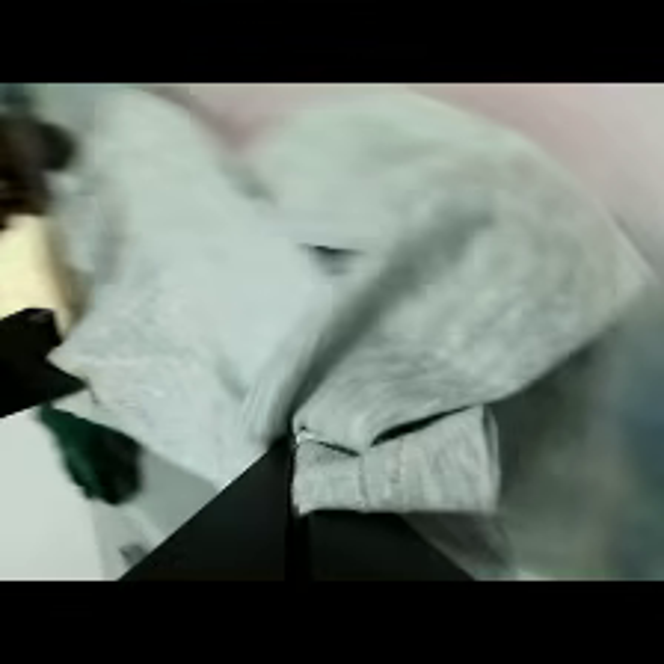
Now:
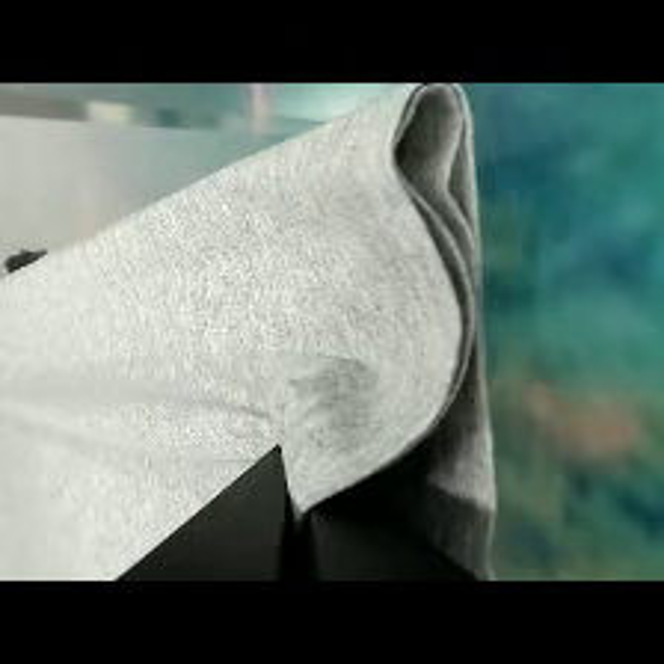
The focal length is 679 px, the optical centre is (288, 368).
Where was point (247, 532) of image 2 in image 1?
on the gripper
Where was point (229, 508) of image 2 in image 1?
on the gripper
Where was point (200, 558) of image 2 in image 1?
on the gripper
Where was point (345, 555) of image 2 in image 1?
on the gripper
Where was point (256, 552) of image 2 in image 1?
on the gripper
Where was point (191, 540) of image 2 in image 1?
on the gripper
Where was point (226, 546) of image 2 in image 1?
on the gripper
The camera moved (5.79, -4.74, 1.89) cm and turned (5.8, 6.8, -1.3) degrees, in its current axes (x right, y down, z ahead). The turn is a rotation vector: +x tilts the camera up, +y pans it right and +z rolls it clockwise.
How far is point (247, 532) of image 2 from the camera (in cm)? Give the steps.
Same point in image 1: it moves with the camera, so can't triangulate
Depth: about 13.6 cm
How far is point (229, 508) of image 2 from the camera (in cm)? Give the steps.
Same point in image 1: it moves with the camera, so can't triangulate
Depth: about 14.9 cm
